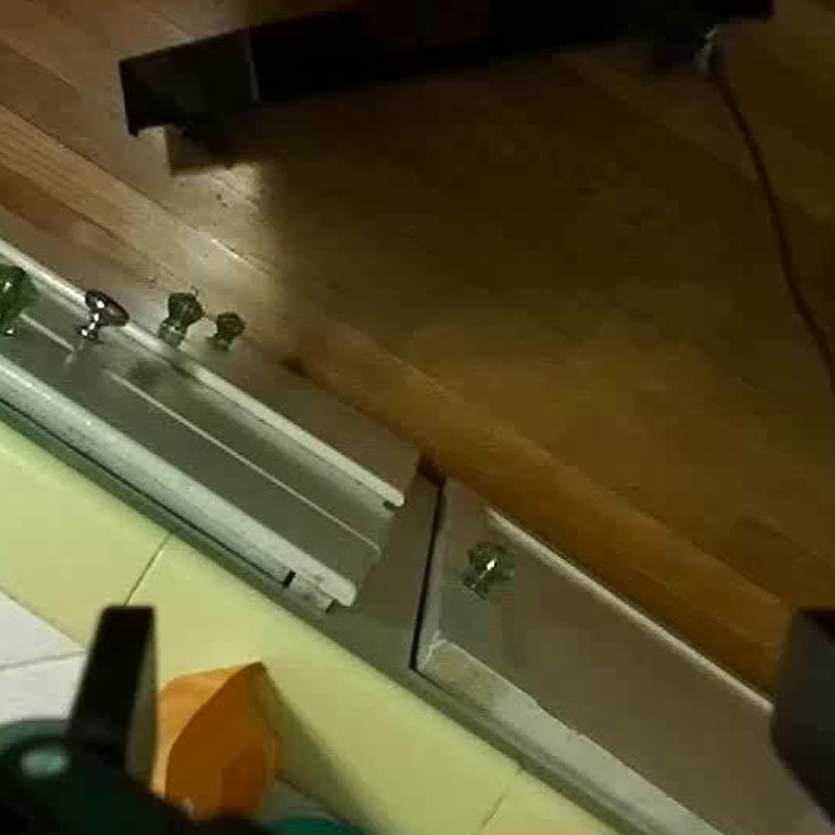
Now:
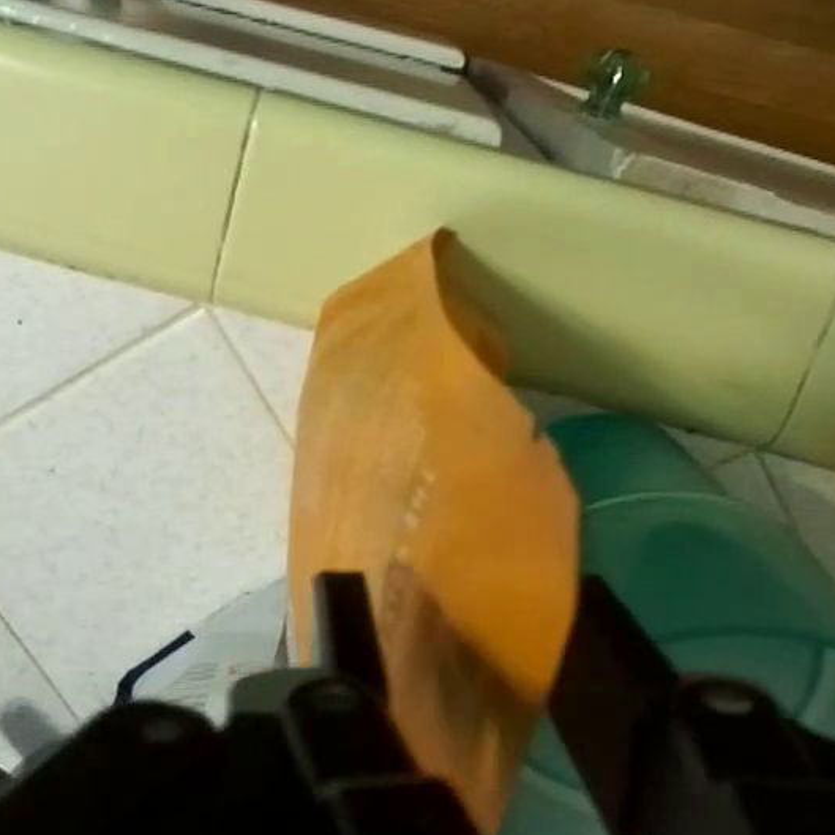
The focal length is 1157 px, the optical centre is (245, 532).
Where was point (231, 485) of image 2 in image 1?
hidden
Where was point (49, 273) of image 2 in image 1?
out of view
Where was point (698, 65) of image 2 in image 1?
[631, 545]
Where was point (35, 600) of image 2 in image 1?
out of view
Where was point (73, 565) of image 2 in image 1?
out of view
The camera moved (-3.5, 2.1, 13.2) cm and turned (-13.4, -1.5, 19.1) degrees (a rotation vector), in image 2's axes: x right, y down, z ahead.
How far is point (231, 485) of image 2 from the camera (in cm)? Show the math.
Same point in image 1: hidden, so can't triangulate
Depth by eye ≈ 33.3 cm
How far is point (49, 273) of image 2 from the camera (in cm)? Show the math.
Same point in image 1: out of view, so can't triangulate
Depth by eye ≈ 31.4 cm
